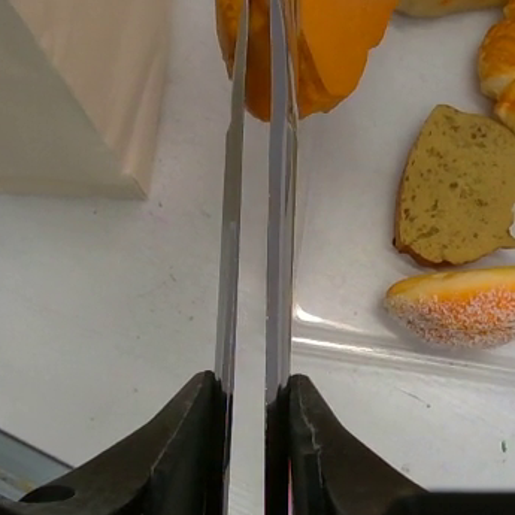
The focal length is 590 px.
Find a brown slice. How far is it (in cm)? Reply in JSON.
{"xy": [462, 182], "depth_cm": 41.9}
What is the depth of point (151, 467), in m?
0.088
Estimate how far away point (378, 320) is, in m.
0.433
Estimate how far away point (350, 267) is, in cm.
43.8
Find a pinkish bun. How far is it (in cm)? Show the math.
Position in the image: (470, 305)
Endpoints: (469, 270), (476, 346)
Apparent span = sqrt((476 - 469)^2 + (346 - 270)^2) = 76 px
Physical span: about 5.2 cm
Distance = focal length * physical span / apparent span = 590 * 5.2 / 76 = 40.4 cm
